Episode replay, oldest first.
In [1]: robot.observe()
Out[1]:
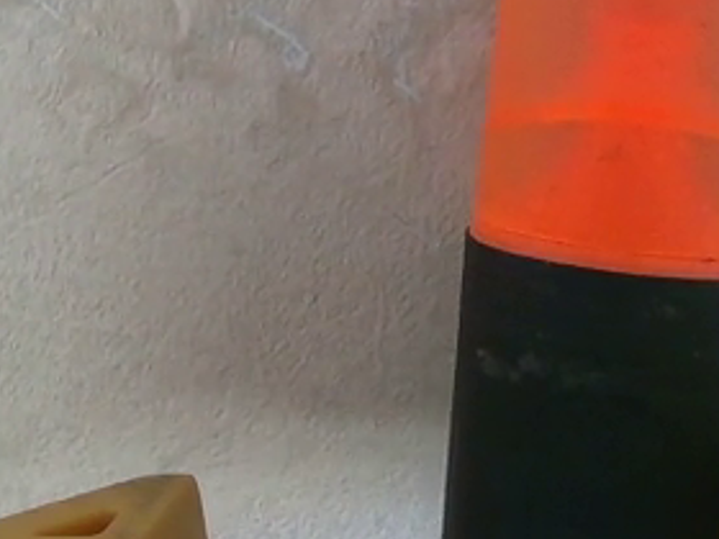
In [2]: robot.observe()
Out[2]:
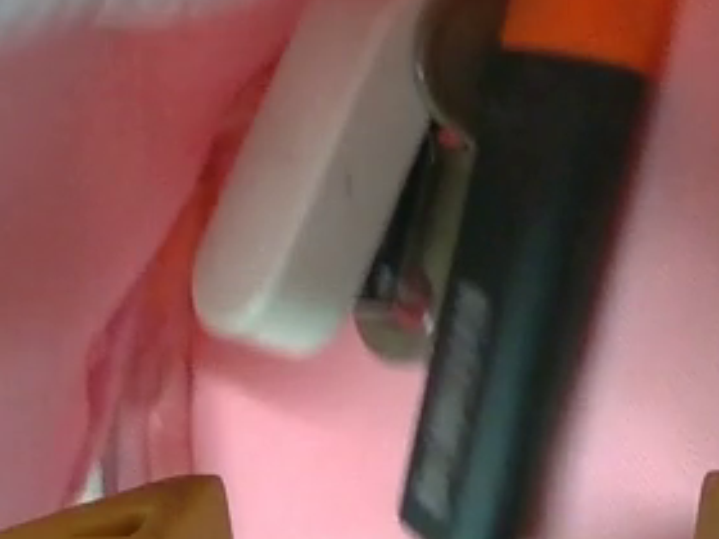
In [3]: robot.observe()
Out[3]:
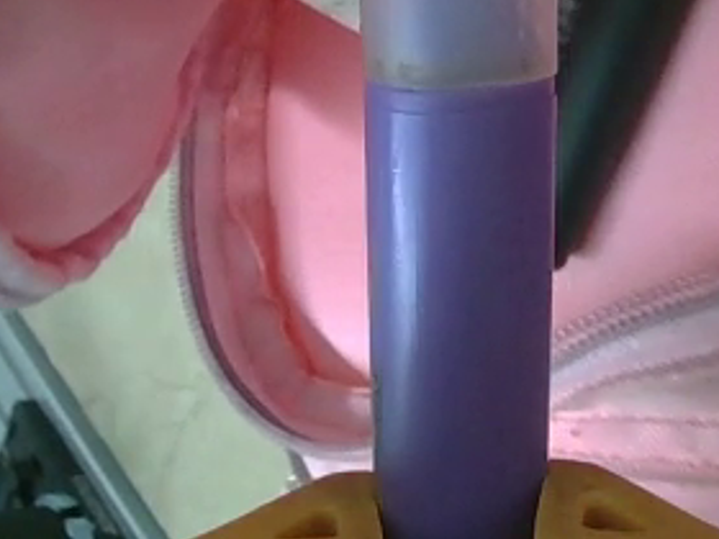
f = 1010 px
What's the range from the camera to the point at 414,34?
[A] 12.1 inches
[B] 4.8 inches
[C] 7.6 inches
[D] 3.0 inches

[D] 3.0 inches

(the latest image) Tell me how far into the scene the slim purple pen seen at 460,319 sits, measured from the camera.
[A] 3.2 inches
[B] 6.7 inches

[A] 3.2 inches

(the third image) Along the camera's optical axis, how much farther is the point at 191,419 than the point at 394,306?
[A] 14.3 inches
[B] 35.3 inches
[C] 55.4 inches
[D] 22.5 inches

[A] 14.3 inches

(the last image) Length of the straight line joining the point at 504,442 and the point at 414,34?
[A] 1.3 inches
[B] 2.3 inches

[A] 1.3 inches

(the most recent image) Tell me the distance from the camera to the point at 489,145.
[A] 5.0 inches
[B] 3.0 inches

[B] 3.0 inches

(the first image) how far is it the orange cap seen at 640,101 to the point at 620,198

0.3 inches

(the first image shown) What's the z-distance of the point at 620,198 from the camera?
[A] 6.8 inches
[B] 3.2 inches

[B] 3.2 inches

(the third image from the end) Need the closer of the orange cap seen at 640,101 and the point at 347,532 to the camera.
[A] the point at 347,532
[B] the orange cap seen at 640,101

[B] the orange cap seen at 640,101

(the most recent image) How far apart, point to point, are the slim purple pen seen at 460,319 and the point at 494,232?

0.3 inches

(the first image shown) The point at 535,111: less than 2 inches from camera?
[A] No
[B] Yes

[A] No

